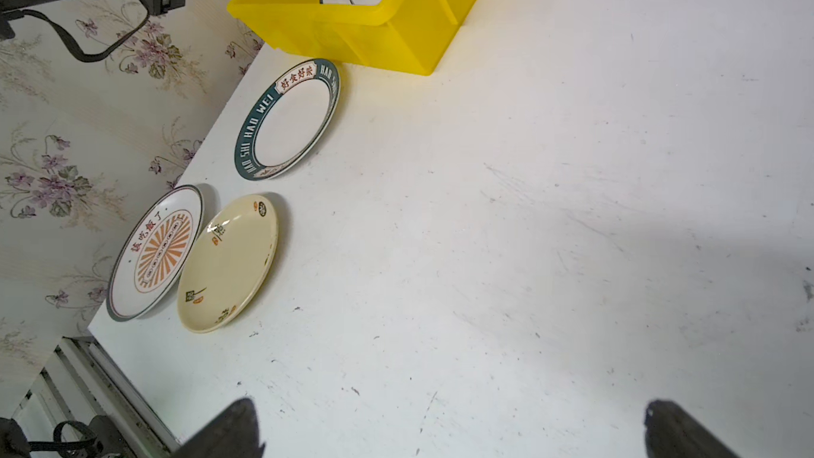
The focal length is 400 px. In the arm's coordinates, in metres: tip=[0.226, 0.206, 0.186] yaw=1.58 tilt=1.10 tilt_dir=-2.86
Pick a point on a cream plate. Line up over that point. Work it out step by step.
Cream plate: at (233, 256)
Spot straight below the gripper: (592, 442)
Offset right in the image ≈ -0.371 m
Offset up in the image ≈ 0.184 m
Image right, in the arm's axes = (cos(yaw), sin(yaw)) = (cos(1.58), sin(1.58)) = (-0.009, 1.000)
Image up, in the arm's axes = (-sin(yaw), cos(yaw)) = (-1.000, -0.009)
Move = offset right * image right + offset up * image up = -0.371 * (-0.009, 1.000) + 0.184 * (-1.000, -0.009) = (-0.181, -0.373) m
New position = tip + move = (0.226, 0.206) + (-0.181, -0.373) = (0.045, -0.167) m
Distance to move = sqrt((-0.181)^2 + (-0.373)^2) = 0.415 m
Lined up already (within 0.02 m)? 0.415 >= 0.02, so no
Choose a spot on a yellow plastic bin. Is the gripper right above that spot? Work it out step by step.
Yellow plastic bin: at (399, 34)
Spot straight below the gripper: (592, 442)
Offset right in the image ≈ -0.107 m
Offset up in the image ≈ 0.326 m
Image right, in the arm's axes = (cos(yaw), sin(yaw)) = (cos(1.58), sin(1.58)) = (-0.009, 1.000)
Image up, in the arm's axes = (-sin(yaw), cos(yaw)) = (-1.000, -0.009)
Move = offset right * image right + offset up * image up = -0.107 * (-0.009, 1.000) + 0.326 * (-1.000, -0.009) = (-0.325, -0.110) m
New position = tip + move = (0.226, 0.206) + (-0.325, -0.110) = (-0.099, 0.096) m
Distance to move = sqrt((-0.325)^2 + (-0.110)^2) = 0.343 m
Lined up (within 0.02 m)? 0.343 >= 0.02, so no
